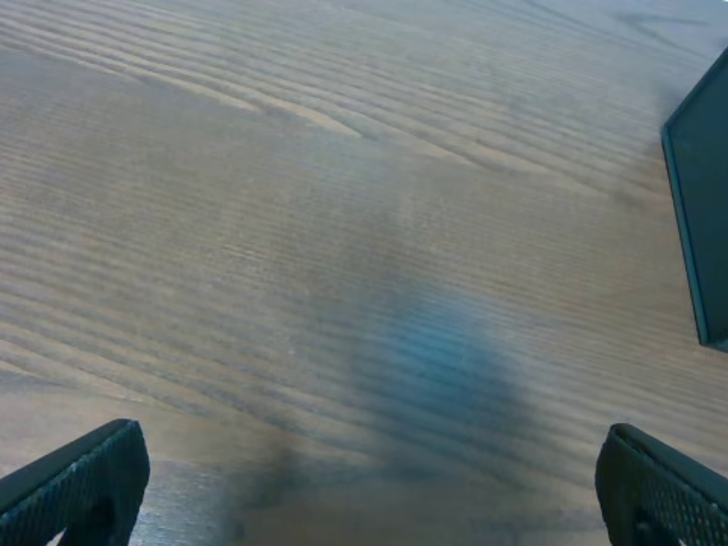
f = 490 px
### Give me the range from the camera to the surface at <672, 420>.
About 22.0 centimetres from the camera.

### Which one is deeper in the image, the surface at <616, 290> or the surface at <305, 102>?
The surface at <305, 102>, it's more distant.

### Order the surface at <455, 241> and the surface at <648, 498> by distance to the camera: which is closest?
The surface at <648, 498>, I think.

### If I drew a straight line from the surface at <455, 241> to the surface at <305, 102>, how long would it be?
roughly 13.1 centimetres

